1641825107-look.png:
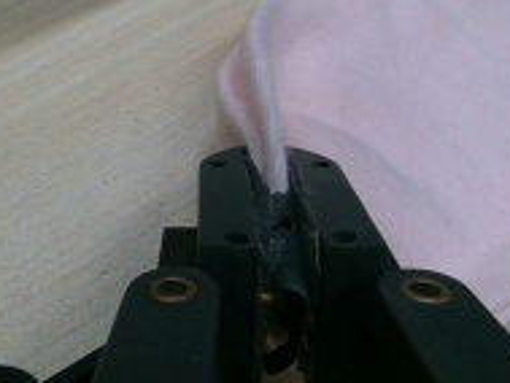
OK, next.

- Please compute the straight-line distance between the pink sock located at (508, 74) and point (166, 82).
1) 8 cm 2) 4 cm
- 1
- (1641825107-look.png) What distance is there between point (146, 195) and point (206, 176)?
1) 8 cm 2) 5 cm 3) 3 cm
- 3
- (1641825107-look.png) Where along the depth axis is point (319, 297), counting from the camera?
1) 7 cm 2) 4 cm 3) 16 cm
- 1
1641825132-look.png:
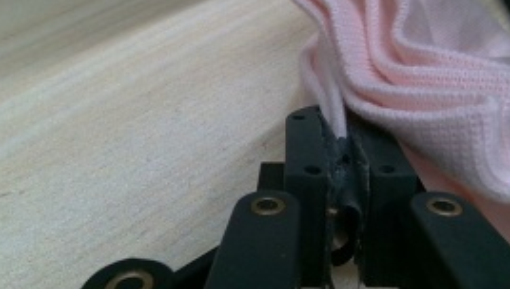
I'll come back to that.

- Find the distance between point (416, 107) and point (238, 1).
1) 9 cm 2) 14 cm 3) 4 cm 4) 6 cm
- 1
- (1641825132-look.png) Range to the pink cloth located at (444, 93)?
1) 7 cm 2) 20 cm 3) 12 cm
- 1
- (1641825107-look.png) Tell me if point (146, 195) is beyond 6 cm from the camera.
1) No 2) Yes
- 2
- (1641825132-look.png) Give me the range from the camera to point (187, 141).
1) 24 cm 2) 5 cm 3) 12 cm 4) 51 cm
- 3
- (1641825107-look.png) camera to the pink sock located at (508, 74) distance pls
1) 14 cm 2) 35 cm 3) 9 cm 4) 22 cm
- 1
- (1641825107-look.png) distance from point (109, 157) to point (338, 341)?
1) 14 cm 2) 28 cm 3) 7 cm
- 3
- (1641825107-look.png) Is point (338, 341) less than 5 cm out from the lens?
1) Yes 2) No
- 2
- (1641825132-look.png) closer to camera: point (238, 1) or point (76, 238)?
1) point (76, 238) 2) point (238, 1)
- 1
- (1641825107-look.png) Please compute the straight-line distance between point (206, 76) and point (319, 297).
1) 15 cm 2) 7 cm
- 2
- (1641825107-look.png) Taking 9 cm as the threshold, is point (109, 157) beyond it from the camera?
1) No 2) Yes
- 2
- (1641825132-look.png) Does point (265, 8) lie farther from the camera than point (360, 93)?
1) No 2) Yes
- 2
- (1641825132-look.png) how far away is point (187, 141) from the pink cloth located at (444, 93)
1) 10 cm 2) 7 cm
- 2
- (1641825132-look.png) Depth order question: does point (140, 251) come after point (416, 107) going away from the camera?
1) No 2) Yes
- 2
